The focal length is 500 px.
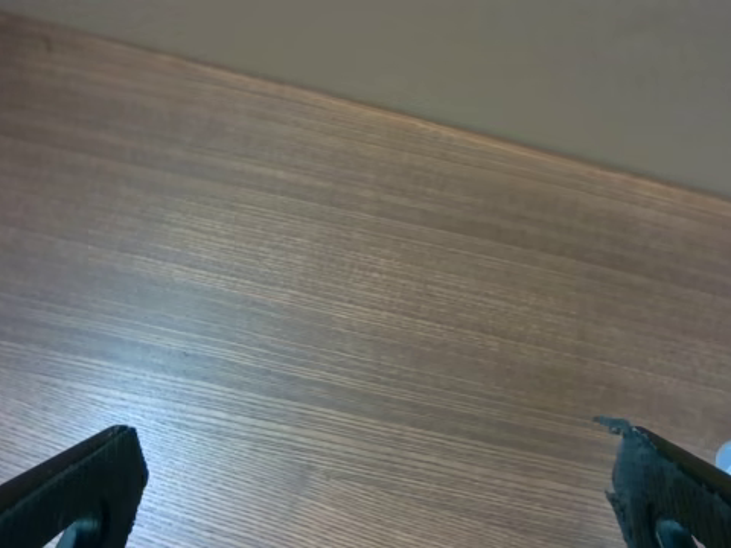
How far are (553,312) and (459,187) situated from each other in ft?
0.38

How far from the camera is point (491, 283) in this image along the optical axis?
33.1 centimetres

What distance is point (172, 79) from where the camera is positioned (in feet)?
1.36

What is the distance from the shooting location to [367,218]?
1.159 feet

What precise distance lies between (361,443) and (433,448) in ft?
0.13

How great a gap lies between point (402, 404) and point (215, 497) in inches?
4.36

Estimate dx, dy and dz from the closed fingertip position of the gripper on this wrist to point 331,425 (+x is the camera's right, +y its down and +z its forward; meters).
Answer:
(-0.021, 0.051, 0.182)

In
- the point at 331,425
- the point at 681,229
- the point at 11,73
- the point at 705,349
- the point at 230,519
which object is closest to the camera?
the point at 230,519

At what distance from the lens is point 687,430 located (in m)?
0.29

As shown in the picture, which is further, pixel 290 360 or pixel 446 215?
pixel 446 215

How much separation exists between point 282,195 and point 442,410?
0.19m

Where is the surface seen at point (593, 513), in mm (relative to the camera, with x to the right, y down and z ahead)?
(123, 129, 260)

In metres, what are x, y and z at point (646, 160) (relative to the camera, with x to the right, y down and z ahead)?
(0.218, -0.088, 0.374)

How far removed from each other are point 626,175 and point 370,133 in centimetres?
20.8

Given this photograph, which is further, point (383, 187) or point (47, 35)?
point (47, 35)

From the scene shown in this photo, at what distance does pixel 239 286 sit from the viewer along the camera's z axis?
12.58 inches

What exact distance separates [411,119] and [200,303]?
0.22 meters

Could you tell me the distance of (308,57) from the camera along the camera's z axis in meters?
0.39

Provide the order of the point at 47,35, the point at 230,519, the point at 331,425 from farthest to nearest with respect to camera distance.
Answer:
the point at 47,35 > the point at 331,425 > the point at 230,519

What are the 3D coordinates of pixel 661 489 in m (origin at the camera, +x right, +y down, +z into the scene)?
(0.048, 0.035, 0.078)

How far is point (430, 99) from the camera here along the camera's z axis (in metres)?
0.39

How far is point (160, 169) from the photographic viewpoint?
0.37 metres

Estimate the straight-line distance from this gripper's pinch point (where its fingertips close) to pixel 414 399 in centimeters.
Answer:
19.8

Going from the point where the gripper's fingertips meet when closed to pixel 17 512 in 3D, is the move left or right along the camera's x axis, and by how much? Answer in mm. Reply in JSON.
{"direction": "left", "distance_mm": 48}

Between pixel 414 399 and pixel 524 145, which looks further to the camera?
pixel 524 145

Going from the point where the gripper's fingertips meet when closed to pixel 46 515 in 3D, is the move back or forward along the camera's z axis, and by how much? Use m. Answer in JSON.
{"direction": "back", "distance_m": 0.024}

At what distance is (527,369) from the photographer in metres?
0.30
